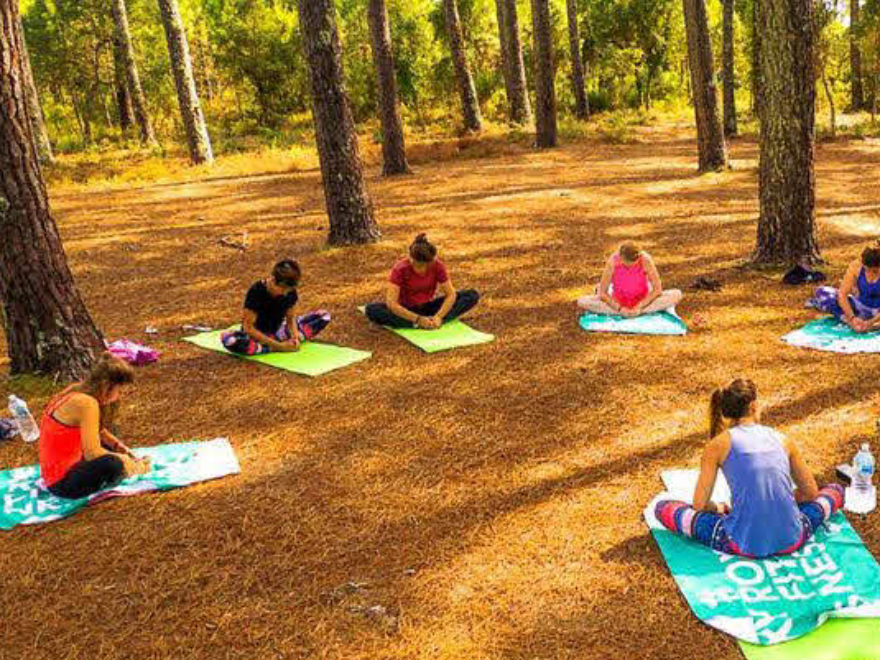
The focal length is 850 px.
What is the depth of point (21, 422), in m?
6.715
